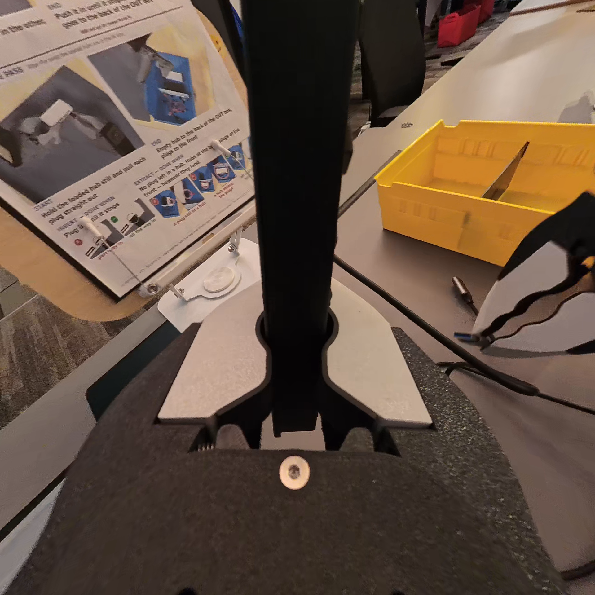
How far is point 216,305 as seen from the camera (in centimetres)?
44.2

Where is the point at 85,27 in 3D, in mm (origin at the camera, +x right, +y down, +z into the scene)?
(-202, -258, 238)

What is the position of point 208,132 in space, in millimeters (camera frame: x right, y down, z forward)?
(-113, -207, 314)

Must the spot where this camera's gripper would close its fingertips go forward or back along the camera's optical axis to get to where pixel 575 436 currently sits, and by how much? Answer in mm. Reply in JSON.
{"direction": "forward", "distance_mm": 88}

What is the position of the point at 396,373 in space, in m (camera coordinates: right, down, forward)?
(0.030, 0.023, 0.075)

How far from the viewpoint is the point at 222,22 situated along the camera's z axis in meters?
0.65

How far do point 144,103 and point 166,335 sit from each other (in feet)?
1.06

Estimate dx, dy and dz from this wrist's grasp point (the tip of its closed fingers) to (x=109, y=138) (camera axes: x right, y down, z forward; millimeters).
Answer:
(-195, -157, 116)

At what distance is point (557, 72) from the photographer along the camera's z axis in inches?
29.37

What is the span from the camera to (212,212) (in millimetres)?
328

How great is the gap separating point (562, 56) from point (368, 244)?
3.460 feet

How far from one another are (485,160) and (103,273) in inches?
24.02

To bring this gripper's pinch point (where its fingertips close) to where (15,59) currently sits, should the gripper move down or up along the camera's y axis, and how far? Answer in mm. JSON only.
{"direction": "up", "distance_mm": 198}

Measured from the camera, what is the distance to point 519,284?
0.19 metres

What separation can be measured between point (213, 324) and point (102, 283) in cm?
25.5

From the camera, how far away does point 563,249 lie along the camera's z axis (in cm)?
16.7

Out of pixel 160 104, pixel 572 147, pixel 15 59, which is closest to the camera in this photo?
pixel 15 59

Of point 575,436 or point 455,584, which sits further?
point 575,436

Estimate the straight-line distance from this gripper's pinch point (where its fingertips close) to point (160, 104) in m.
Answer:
0.29

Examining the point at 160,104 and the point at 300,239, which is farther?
the point at 160,104

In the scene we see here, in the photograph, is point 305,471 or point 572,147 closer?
point 305,471

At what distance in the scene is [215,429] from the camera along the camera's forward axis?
0.205ft

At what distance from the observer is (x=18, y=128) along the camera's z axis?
0.22 meters

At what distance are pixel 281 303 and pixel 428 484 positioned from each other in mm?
54

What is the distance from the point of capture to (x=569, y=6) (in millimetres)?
1072

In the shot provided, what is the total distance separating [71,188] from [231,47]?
72.5 centimetres

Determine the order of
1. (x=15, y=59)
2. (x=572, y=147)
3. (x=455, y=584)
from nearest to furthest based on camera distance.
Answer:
(x=455, y=584) → (x=15, y=59) → (x=572, y=147)
